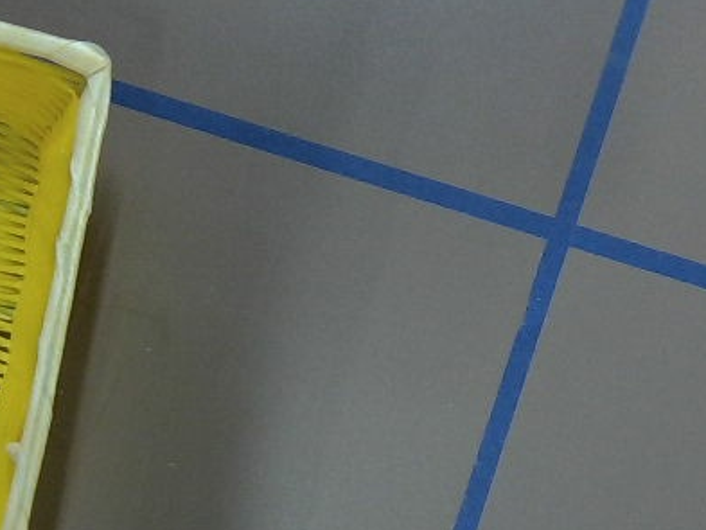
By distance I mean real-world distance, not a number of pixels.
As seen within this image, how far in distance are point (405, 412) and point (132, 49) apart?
200 millimetres

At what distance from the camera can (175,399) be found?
364 mm

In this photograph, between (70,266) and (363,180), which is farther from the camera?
(363,180)

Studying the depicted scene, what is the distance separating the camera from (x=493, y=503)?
0.371m

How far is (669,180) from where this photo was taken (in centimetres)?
37.6

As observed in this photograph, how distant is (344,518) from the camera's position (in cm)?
36.8

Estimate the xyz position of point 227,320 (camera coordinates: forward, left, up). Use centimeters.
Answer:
(36.5, 5.6, -2.5)

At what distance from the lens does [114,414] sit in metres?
0.362

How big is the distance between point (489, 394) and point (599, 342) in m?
0.054

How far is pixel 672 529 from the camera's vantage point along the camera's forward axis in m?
0.374

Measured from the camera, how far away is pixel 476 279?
37.1 centimetres

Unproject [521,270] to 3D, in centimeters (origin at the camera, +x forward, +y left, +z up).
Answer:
(37.2, -7.5, -0.3)

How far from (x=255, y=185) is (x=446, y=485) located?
159 millimetres

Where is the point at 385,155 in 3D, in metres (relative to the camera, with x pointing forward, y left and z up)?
(0.370, -0.014, 0.048)

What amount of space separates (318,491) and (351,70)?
0.187 meters

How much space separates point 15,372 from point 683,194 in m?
0.296

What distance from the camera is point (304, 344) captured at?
0.367 metres

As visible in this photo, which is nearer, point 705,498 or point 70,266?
point 70,266

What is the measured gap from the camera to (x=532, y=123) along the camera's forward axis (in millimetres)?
373

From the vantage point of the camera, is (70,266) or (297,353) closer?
(70,266)

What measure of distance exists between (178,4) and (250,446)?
0.197 metres
